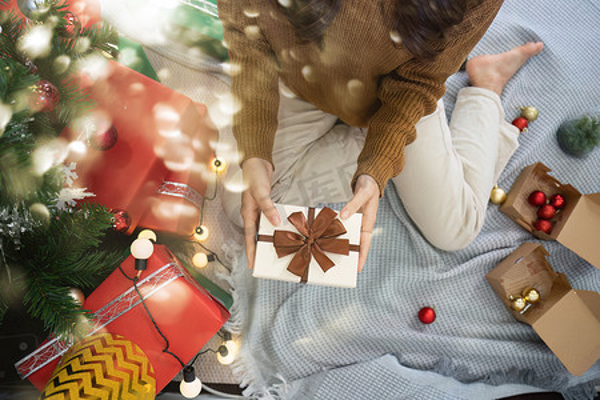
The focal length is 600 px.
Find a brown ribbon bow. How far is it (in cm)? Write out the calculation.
Pixel: (311, 240)
Edge pixels: (275, 250), (344, 232)
Size in the image = √((344 - 275)² + (250 - 232)²) = 71 px
Real size ≈ 11.7 cm
Depth = focal length · real size / size in the image = 600 · 11.7 / 71 = 98.9 cm
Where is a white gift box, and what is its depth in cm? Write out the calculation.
Pixel: (315, 268)
Edge pixels: (256, 244), (358, 255)
Size in the image = √((358 - 256)² + (255 - 244)²) = 103 px
Real size ≈ 16.9 cm
Depth = focal length · real size / size in the image = 600 · 16.9 / 103 = 98.4 cm
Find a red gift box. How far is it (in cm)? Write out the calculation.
Pixel: (135, 323)
Edge pixels: (15, 366), (210, 296)
Size in the image = √((210 - 15)² + (366 - 296)²) = 207 px
Real size ≈ 38.8 cm
Depth = focal length · real size / size in the image = 600 · 38.8 / 207 = 112.5 cm
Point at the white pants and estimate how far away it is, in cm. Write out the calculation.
Pixel: (423, 179)
Edge pixels: (231, 166), (506, 163)
Size in the image = √((506 - 231)² + (166 - 163)²) = 275 px
Real size ≈ 57.6 cm
Depth = focal length · real size / size in the image = 600 · 57.6 / 275 = 125.7 cm
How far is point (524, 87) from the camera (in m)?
1.385
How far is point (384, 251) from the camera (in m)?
1.299
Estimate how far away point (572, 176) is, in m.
1.358
